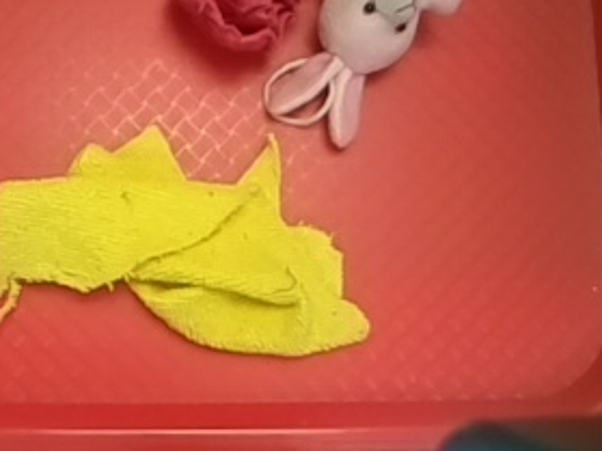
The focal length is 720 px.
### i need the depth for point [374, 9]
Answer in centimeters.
27.7 centimeters

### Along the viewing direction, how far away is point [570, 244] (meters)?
0.312 meters

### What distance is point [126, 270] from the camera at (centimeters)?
25.3 centimeters

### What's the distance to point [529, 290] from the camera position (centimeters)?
30.5 centimeters

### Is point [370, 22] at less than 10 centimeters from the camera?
nope

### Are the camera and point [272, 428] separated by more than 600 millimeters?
nope

